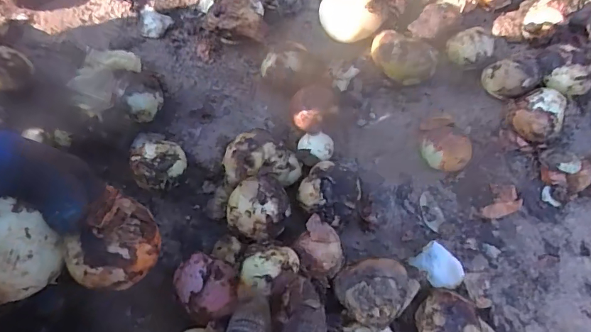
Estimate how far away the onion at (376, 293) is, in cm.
43.1
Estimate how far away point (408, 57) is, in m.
0.517
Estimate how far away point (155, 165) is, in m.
0.463
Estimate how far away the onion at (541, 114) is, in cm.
51.3
